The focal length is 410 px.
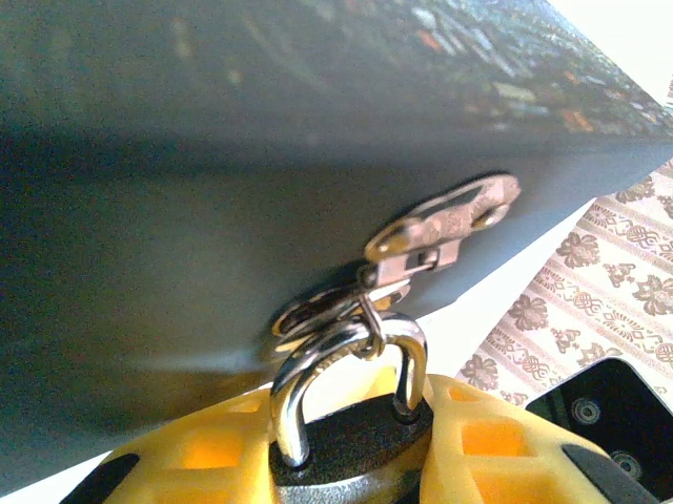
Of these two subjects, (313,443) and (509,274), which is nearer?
(313,443)

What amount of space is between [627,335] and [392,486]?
2.379 feet

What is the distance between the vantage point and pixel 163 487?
0.062 metres

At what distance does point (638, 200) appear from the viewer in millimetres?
686

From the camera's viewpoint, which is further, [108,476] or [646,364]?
[646,364]

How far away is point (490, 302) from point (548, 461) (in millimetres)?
583

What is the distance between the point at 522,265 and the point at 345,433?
593mm

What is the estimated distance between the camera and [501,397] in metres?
0.710

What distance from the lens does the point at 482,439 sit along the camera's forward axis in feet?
0.248

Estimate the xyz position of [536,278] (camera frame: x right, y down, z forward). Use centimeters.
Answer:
(35.1, 4.7, 72.8)

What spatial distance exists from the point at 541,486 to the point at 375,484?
2.8 centimetres

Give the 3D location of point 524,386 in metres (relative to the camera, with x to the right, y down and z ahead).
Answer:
(0.315, 0.230, 0.695)

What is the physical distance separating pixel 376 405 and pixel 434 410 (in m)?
0.012

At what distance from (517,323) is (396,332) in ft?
2.400

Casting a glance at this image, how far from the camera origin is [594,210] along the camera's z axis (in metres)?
0.715

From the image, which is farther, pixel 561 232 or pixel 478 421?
pixel 561 232

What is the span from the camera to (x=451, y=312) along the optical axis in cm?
51.4

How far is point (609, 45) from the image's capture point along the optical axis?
38.0cm

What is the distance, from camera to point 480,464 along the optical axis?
0.212ft

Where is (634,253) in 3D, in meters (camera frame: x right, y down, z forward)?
(0.485, 0.001, 0.668)

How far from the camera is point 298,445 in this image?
0.074 metres
